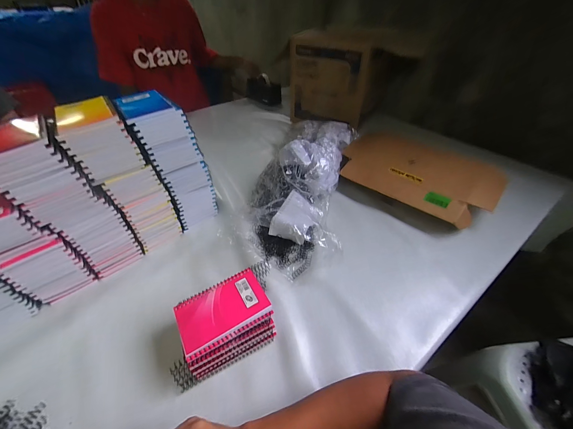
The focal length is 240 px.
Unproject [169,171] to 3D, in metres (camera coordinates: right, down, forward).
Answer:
(-0.234, -0.086, 0.482)

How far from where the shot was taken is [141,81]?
3.346ft

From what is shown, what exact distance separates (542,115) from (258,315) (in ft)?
3.216

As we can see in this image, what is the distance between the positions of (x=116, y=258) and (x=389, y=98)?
1210mm

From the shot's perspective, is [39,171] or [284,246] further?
[284,246]

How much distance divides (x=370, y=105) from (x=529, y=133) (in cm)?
51.4

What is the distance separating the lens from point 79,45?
1.478m

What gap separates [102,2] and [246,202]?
925 mm

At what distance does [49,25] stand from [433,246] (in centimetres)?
221.0

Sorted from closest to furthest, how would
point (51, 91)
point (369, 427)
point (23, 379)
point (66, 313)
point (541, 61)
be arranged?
point (369, 427)
point (23, 379)
point (66, 313)
point (541, 61)
point (51, 91)

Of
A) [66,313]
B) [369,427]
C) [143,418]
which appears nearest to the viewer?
[369,427]

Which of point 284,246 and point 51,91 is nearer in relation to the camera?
point 284,246

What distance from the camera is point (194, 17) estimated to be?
41.31 inches

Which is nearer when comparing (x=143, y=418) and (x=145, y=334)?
(x=143, y=418)

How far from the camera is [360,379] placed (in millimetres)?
299

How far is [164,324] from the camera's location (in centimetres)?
42.2

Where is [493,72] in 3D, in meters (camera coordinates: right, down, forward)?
(0.698, -0.478, 0.815)

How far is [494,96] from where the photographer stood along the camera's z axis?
898mm

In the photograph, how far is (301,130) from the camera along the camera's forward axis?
750 mm

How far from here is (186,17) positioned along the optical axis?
3.371ft

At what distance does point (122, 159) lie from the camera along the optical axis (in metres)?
0.419

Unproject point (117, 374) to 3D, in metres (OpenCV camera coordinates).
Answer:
(-0.256, 0.242, 0.365)

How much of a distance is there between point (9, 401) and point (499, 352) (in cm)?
93.3
